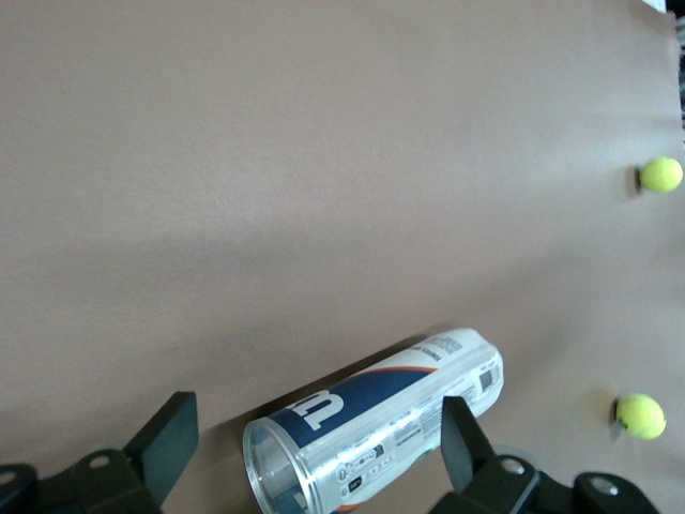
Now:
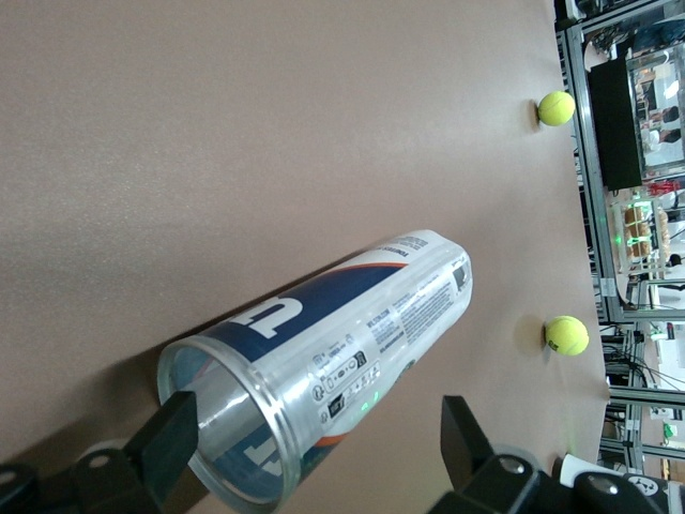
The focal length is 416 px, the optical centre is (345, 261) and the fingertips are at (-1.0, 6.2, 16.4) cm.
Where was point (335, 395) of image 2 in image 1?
[354, 476]
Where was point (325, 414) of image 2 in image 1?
[345, 490]
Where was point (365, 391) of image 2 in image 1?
[380, 474]
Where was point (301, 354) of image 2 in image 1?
[334, 445]
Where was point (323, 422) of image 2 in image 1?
[343, 495]
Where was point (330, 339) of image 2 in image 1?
[358, 435]
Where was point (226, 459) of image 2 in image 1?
[282, 500]
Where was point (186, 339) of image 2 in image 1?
[260, 420]
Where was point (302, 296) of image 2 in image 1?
[346, 392]
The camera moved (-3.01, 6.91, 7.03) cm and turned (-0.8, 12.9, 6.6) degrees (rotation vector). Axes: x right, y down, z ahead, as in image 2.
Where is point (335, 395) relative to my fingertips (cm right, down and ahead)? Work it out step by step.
In image 1: (354, 476)
Lens distortion: small
Without the rotation = (354, 476) rotated by (0.8, -12.9, -6.6) degrees = (284, 475)
Parallax in y = 475 - 395 = 80 px
Pixels from centre = 475 - 261 = 214 px
Depth = (focal length * move down - pixels from centre * move ahead) / parallax = (416 * 6.91 - 214 * 7.03) / 80 = (2874.56 - 1504.42) / 80 = 1370.14 / 80 = 17.1 cm
Right of the camera = (x - centre x) * depth / focal length = (335 - 345) * 17.1 / 416 = -0.4 cm
Down from the camera = (y - centre y) * depth / focal length = (395 - 261) * 17.1 / 416 = 5.5 cm
From the fingertips = (right, down, depth) - fingertips = (-0.4, 5.5, 17.1) - (-1.0, 6.2, 16.4) = (0.6, -0.7, 0.7) cm
Between the fingers? maybe
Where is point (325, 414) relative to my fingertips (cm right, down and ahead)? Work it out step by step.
In image 1: (345, 490)
Lens distortion: small
Without the rotation = (345, 490) rotated by (0.8, -12.9, -6.6) degrees = (277, 491)
Parallax in y = 491 - 414 = 77 px
Pixels from centre = 491 - 261 = 230 px
Depth = (focal length * move down - pixels from centre * move ahead) / parallax = (416 * 6.91 - 230 * 7.03) / 77 = (2874.56 - 1616.9) / 77 = 1257.66 / 77 = 16.3 cm
Right of the camera = (x - centre x) * depth / focal length = (325 - 345) * 16.3 / 416 = -0.8 cm
Down from the camera = (y - centre y) * depth / focal length = (414 - 261) * 16.3 / 416 = 6.0 cm
From the fingertips = (right, down, depth) - fingertips = (-0.8, 6.0, 16.3) - (-1.0, 6.2, 16.4) = (0.2, -0.2, -0.1) cm
Between the fingers? yes
